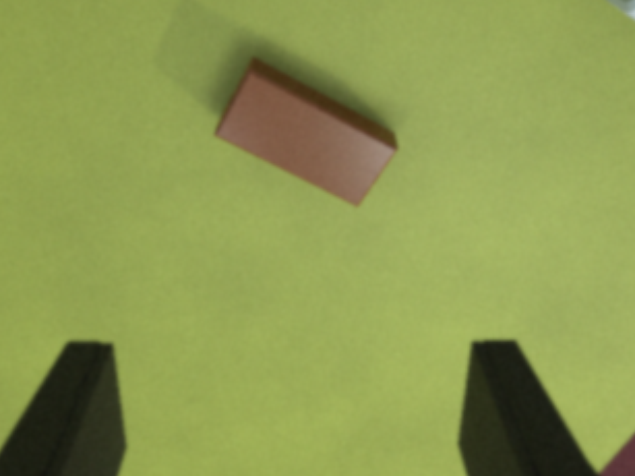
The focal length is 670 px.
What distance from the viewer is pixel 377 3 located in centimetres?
21.2

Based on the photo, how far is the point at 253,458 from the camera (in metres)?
0.328

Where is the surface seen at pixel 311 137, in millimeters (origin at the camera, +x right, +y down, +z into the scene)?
(-2, -34, 221)

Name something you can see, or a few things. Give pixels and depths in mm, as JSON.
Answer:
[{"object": "block", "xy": [305, 133], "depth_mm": 221}]

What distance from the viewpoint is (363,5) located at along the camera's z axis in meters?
0.212

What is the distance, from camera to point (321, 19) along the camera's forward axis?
0.705 ft

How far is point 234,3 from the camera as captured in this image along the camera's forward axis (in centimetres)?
21.2

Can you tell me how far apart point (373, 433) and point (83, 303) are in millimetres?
143

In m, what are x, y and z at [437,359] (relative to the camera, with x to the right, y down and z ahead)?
(0.052, 0.052, 0.294)

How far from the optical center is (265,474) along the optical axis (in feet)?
1.096

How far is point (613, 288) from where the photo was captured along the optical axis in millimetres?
273

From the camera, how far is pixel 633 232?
0.259m
